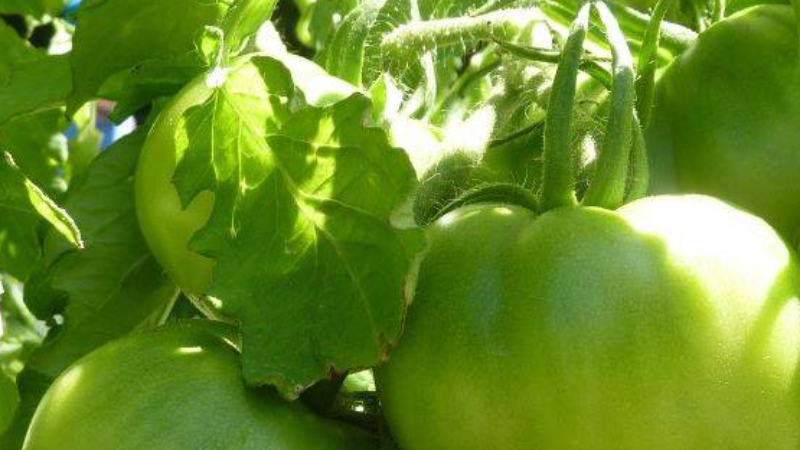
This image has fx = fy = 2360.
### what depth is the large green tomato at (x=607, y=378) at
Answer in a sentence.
The range from the camera to the large green tomato at (x=607, y=378) is 40.4 cm.

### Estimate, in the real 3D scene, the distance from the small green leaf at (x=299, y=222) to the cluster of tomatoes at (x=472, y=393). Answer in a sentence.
The cluster of tomatoes at (x=472, y=393) lies at a distance from the small green leaf at (x=299, y=222) of about 4.4 cm.

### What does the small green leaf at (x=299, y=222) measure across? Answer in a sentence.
The width across the small green leaf at (x=299, y=222) works out to 4.0 cm.

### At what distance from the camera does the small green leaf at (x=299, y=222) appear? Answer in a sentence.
The distance from the camera to the small green leaf at (x=299, y=222) is 42.4 cm.

